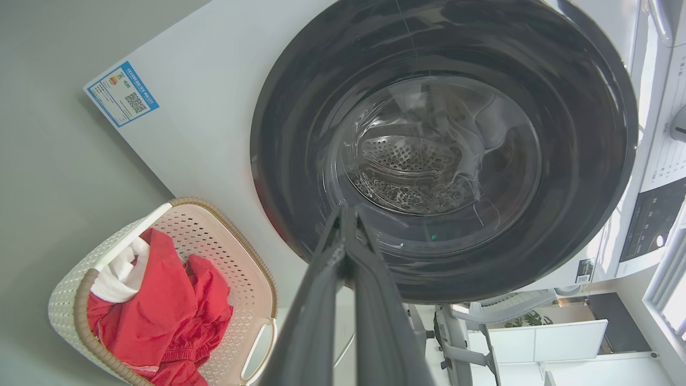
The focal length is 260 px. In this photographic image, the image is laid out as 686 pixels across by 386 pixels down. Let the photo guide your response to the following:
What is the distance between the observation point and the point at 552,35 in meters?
0.24

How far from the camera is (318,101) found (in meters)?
0.32

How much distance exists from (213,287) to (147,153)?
258 millimetres

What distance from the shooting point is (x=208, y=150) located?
0.40 m

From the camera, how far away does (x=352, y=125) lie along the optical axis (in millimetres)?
361

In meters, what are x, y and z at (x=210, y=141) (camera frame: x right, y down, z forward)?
(-0.206, -0.097, 0.394)

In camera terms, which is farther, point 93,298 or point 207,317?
point 207,317

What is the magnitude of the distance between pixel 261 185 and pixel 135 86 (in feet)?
0.77

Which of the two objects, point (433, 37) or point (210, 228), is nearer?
point (433, 37)

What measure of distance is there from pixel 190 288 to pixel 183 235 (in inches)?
3.48

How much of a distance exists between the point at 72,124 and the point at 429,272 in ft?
2.14

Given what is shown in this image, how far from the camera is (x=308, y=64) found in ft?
0.97

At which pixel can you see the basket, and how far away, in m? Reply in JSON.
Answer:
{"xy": [65, 299], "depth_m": 0.280}

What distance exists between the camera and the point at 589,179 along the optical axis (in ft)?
0.98

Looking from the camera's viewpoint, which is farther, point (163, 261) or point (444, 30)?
point (163, 261)

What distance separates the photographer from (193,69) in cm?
33.9

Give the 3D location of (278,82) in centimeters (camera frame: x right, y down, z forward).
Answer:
(-7.9, -14.6, 30.9)

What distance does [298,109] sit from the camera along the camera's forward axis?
1.074 feet
